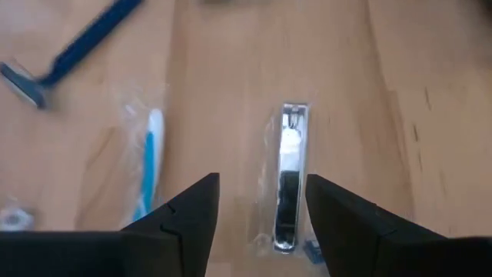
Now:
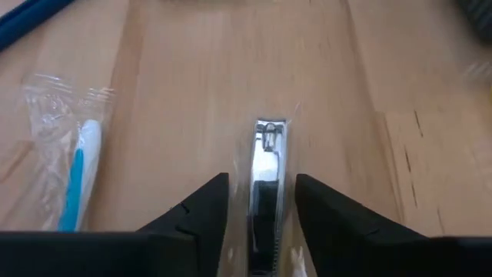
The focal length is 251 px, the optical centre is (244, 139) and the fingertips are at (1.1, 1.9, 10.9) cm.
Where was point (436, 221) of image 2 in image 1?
[439, 186]
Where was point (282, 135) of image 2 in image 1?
[304, 116]
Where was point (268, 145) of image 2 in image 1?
[293, 123]
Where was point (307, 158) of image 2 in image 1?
[326, 133]
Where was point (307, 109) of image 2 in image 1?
[326, 92]
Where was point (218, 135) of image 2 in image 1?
[252, 117]
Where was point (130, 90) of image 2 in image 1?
[181, 83]
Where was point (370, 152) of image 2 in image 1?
[381, 127]
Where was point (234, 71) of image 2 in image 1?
[263, 62]
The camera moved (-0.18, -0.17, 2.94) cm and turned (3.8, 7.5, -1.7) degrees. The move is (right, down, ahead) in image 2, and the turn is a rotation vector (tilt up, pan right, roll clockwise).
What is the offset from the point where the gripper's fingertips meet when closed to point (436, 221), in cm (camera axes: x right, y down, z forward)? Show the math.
Match in image 1: (439, 186)
Lens distortion: small
Corrected for the turn = (439, 186) rotated by (-3.8, -7.5, 1.7) degrees = (392, 204)
Shift in x = 392 - 436 = -44 px
Pixels from centre = 392 - 244 = 148 px
Depth = (focal length × move right - pixels from centre × move ahead) / shift = (251 × (-0.18) - 148 × 2.94) / (-44) = (-45.18 - 435.12) / (-44) = -480.3 / (-44) = 10.9 cm
Right of the camera ≈ 8.5 cm
Down from the camera ≈ 3.6 cm
From the fingertips = (right, down, depth) - fingertips = (8.5, 3.6, 10.9) - (1.1, 1.9, 10.9) = (7.4, 1.7, 0.0) cm
Would closing now pinch that exact spot? no
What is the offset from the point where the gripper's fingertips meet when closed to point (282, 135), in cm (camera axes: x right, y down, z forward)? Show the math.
Match in image 1: (304, 116)
Lens distortion: small
Corrected for the turn = (304, 116) rotated by (-3.8, -7.5, 1.7) degrees = (270, 134)
Shift in x = 270 - 282 = -12 px
Pixels from centre = 270 - 244 = 26 px
Depth = (focal length × move right - pixels from centre × move ahead) / shift = (251 × (-0.18) - 26 × 2.94) / (-12) = (-45.18 - 76.44) / (-12) = -121.62 / (-12) = 10.1 cm
Right of the camera = (x - centre x) × depth / focal length = (282 - 244) × 10.1 / 251 = 1.5 cm
Down from the camera = (y - centre y) × depth / focal length = (135 - 139) × 10.1 / 251 = -0.2 cm
From the fingertips = (right, down, depth) - fingertips = (1.5, -0.2, 10.1) - (1.1, 1.9, 10.9) = (0.4, -2.1, -0.8) cm
Would closing now pinch that exact spot? no
